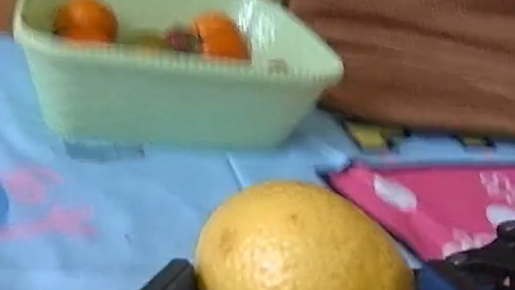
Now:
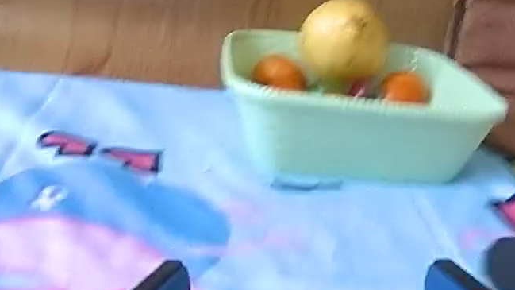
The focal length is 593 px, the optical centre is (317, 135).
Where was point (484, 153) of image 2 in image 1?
[316, 115]
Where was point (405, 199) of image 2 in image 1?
[219, 168]
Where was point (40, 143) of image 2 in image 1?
out of view
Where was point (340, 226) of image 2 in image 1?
[139, 201]
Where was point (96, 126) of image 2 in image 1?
out of view
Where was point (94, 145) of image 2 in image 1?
out of view
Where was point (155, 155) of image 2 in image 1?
out of view
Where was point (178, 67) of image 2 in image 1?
out of view
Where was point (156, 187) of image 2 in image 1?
out of view
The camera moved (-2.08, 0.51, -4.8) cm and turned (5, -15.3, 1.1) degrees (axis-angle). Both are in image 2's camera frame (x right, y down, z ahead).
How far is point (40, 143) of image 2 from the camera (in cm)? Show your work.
In image 1: out of view, so can't triangulate
Depth: about 33.2 cm
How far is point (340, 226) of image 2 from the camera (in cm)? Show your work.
In image 1: (139, 201)
Lens distortion: too large to triangulate
Depth: about 30.4 cm
